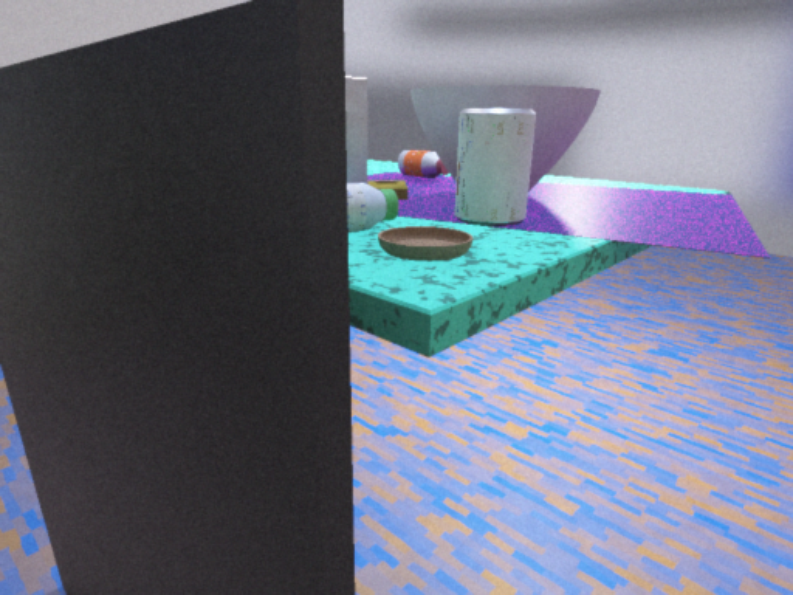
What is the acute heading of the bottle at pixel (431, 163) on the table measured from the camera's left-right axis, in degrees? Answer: 47
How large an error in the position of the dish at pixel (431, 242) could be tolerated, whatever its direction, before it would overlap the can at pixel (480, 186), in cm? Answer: 8
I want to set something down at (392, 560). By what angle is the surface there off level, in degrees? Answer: 0
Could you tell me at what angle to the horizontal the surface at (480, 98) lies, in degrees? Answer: 76
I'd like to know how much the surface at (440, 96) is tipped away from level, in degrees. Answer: 76
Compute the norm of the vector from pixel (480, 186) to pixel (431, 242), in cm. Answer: 10
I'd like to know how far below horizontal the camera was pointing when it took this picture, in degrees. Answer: 19
